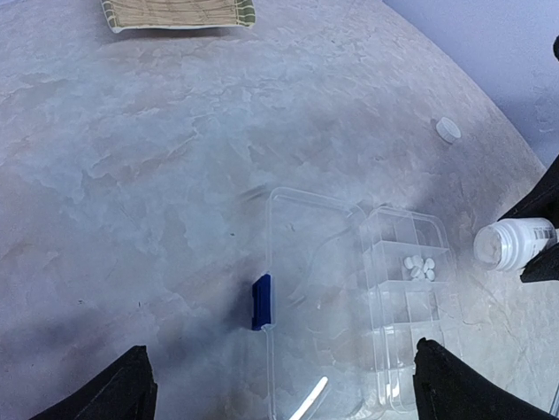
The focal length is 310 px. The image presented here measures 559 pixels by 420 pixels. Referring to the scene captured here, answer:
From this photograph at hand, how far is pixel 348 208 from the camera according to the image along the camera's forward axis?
0.211m

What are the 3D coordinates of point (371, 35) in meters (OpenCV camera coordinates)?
(0.136, -0.259, 0.403)

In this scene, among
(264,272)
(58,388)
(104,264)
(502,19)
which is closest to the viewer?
(58,388)

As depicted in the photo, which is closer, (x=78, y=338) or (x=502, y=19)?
(x=78, y=338)

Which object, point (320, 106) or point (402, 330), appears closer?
point (402, 330)

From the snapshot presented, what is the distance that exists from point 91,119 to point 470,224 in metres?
0.322

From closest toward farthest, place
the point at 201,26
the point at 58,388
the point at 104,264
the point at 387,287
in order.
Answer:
the point at 58,388 → the point at 104,264 → the point at 387,287 → the point at 201,26

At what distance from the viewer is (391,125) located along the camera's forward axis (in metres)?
0.285

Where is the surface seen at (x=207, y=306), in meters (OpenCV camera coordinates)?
(-0.036, 0.048, 0.149)

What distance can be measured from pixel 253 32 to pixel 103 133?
0.660 feet

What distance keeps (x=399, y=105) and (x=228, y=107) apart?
195 millimetres

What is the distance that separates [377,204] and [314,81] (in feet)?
0.441

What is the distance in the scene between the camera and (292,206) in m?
0.196

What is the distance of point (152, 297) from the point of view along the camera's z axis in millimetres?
141

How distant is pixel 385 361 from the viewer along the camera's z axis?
16.3cm

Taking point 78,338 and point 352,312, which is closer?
point 78,338

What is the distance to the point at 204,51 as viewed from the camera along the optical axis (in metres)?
0.251

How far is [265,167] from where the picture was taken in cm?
20.5

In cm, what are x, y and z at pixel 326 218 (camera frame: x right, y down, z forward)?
(3.1, 0.5, 20.1)

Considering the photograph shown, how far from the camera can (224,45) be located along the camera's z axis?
0.871ft

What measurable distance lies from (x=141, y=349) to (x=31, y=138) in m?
0.163

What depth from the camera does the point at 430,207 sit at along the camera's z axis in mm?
243

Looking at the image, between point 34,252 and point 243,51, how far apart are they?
0.793 ft
